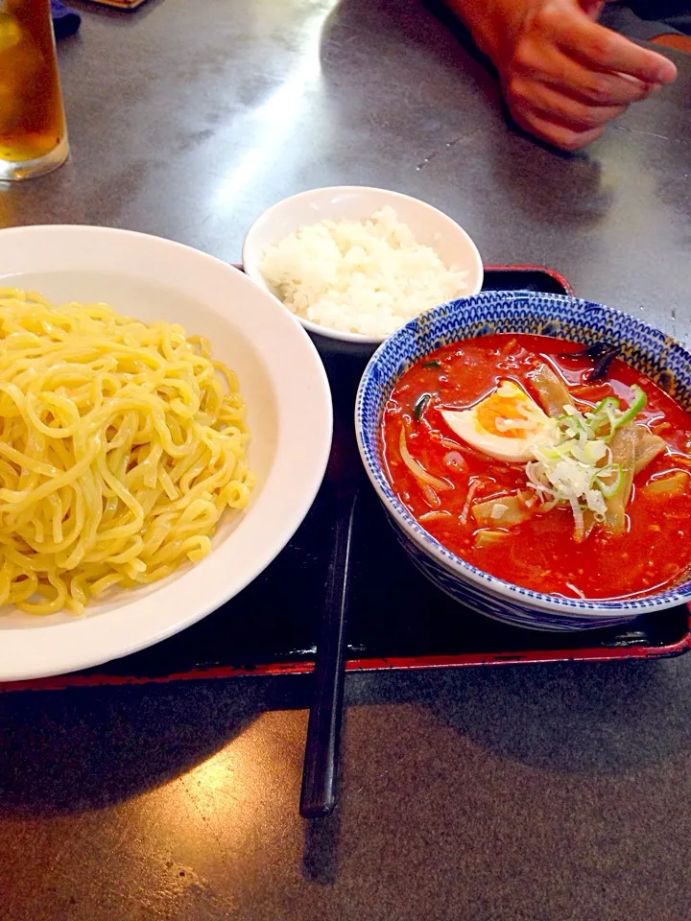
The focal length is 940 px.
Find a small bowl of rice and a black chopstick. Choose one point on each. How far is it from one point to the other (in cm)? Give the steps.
Small bowl of rice: pixel (360, 263), depth: about 52.9 cm
Black chopstick: pixel (328, 678), depth: about 34.7 cm
Offset in the image plane: about 19.2 cm
Depth offset = 52.9 - 34.7 = 18.2 cm
Straight-line distance = sqrt(offset in the image plane^2 + depth offset^2) = sqrt(19.2^2 + 18.2^2) = 26.5 cm
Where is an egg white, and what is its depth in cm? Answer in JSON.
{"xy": [499, 441], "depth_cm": 41.2}
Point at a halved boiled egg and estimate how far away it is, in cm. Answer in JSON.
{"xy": [504, 424], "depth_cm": 41.7}
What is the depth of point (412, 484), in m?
0.40
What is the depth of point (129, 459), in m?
0.40
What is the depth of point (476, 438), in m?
0.41
